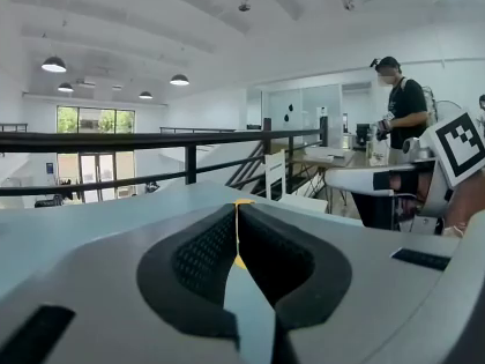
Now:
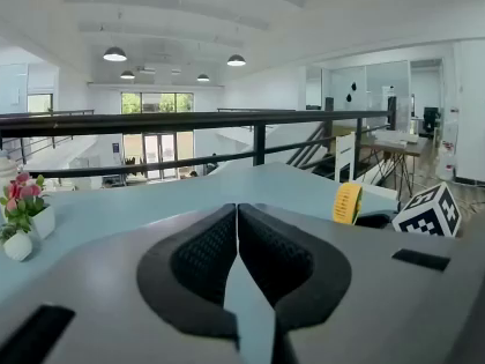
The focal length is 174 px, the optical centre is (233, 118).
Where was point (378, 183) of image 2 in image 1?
[312, 195]
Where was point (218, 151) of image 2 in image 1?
[161, 170]
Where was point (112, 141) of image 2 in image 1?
[46, 161]
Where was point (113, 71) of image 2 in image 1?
[51, 82]
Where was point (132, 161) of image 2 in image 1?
[67, 182]
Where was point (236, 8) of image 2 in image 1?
[183, 29]
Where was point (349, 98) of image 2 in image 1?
[286, 118]
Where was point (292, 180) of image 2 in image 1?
[218, 197]
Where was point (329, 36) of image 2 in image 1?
[268, 61]
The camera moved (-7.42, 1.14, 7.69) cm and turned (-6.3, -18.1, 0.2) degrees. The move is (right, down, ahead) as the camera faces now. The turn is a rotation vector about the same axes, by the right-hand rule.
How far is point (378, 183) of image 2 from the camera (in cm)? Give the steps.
Same point in image 1: (312, 195)
Lens distortion: too large to triangulate
Depth by eye ≈ 191.3 cm
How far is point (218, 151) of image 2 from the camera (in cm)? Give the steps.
Same point in image 1: (161, 170)
Lens distortion: small
Corrected for the turn = (161, 170) rotated by (6.3, 18.1, -0.2) degrees = (221, 147)
Shift in y = 147 - 151 = -4 px, too small to triangulate
Depth by eye ≈ 702.7 cm
